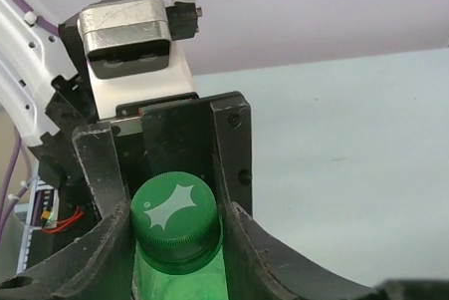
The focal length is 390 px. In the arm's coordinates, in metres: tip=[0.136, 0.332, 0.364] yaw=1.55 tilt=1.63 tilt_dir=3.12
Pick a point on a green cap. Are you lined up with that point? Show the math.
Green cap: pixel (173, 207)
Spot straight below the gripper: (178, 209)
Error right in the picture ≈ 0.000 m
Error up in the picture ≈ -0.011 m
Picture right, in the arm's axes = (cos(yaw), sin(yaw)) = (cos(1.55), sin(1.55)) = (0.021, 1.000)
Picture up, in the arm's axes = (-sin(yaw), cos(yaw)) = (-1.000, 0.021)
Move = error right × picture right + error up × picture up = 0.000 × (0.021, 1.000) + (-0.011) × (-1.000, 0.021) = (0.011, 0.000) m
New position = tip + move = (0.136, 0.332) + (0.011, 0.000) = (0.147, 0.332) m
Distance to move = √(0.011² + 0.000²) = 0.011 m
Lined up (within 0.02 m)? 0.011 < 0.02, so yes
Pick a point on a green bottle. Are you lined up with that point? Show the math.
Green bottle: pixel (182, 293)
Spot straight below the gripper: (178, 209)
Error right in the picture ≈ 0.000 m
Error up in the picture ≈ -0.023 m
Picture right, in the arm's axes = (cos(yaw), sin(yaw)) = (cos(1.55), sin(1.55)) = (0.021, 1.000)
Picture up, in the arm's axes = (-sin(yaw), cos(yaw)) = (-1.000, 0.021)
Move = error right × picture right + error up × picture up = 0.000 × (0.021, 1.000) + (-0.023) × (-1.000, 0.021) = (0.023, 0.000) m
New position = tip + move = (0.136, 0.332) + (0.023, 0.000) = (0.159, 0.332) m
Distance to move = √(0.023² + 0.000²) = 0.023 m
Lined up (within 0.02 m)? 0.023 ≥ 0.02, so no
